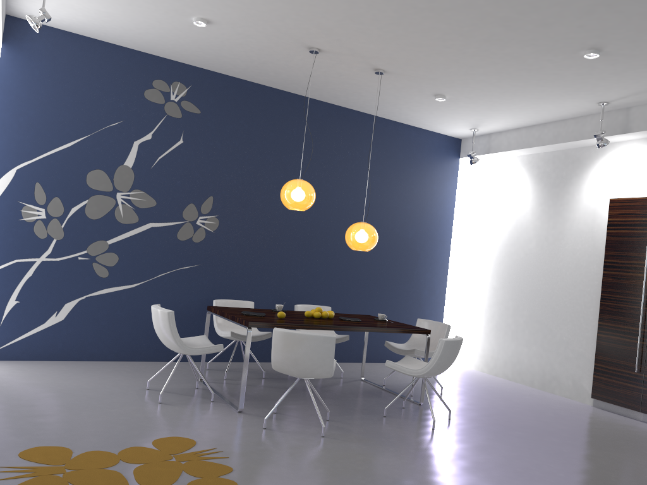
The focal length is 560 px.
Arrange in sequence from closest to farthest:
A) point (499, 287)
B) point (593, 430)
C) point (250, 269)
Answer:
point (593, 430) → point (250, 269) → point (499, 287)

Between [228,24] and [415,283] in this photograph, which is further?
[415,283]

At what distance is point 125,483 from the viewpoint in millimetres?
3160

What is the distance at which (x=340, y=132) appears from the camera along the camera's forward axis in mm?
7649

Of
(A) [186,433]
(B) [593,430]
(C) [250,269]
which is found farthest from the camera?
(C) [250,269]

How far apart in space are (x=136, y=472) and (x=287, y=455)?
3.41 ft

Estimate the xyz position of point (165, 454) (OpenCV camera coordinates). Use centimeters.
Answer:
(-103, 139, 366)

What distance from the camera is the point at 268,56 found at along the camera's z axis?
6043 mm

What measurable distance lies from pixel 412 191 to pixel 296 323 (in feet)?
12.6

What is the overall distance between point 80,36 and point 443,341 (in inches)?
193

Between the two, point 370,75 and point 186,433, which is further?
point 370,75

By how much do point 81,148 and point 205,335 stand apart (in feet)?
8.14

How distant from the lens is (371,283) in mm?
7966

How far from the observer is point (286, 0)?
15.3 ft

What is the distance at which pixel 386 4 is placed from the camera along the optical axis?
454 cm

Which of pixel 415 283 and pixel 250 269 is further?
pixel 415 283

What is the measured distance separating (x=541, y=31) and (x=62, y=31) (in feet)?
15.6

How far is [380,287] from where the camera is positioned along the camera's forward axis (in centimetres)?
805

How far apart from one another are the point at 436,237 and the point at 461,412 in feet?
11.2

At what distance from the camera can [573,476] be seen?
13.5ft

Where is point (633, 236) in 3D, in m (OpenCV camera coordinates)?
(3.57, -0.07, 6.45)

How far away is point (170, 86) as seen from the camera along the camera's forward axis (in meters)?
6.49

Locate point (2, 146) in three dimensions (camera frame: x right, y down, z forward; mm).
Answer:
(-3249, -976, 5677)
